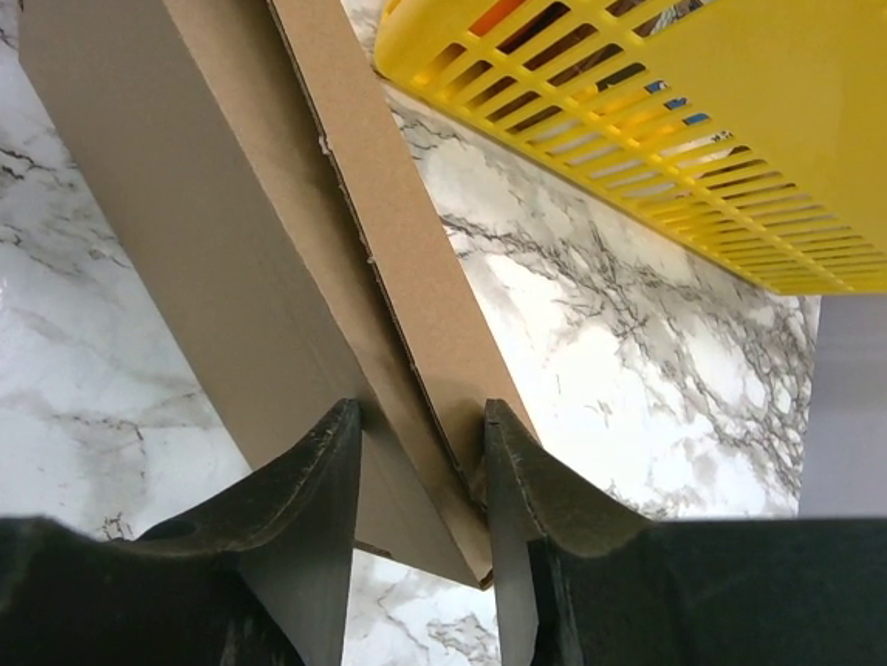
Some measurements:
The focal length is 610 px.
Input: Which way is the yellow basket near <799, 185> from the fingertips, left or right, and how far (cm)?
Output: Should be 18.6 cm right.
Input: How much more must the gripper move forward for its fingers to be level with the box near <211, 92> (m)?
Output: Estimated 0.039 m.
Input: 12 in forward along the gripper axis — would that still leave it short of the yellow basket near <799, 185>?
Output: no
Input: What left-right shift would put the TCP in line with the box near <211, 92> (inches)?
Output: Best guess: 1.7 in left.
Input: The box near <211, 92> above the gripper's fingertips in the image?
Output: Yes.
